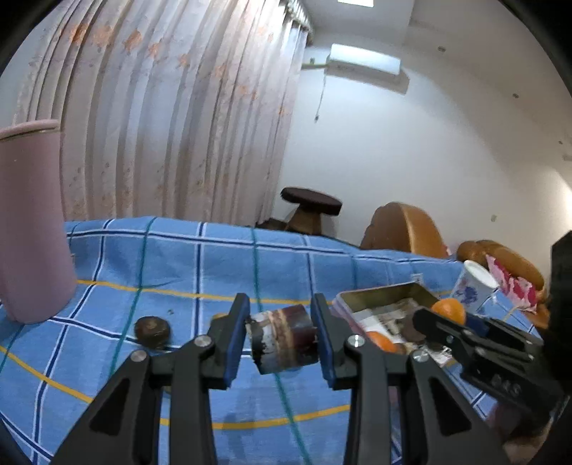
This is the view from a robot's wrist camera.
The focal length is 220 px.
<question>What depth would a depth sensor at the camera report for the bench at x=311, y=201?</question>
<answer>6.4 ft.</answer>
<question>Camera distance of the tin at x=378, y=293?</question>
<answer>1.0 ft.</answer>
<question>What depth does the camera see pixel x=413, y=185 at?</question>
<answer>6.9 ft.</answer>
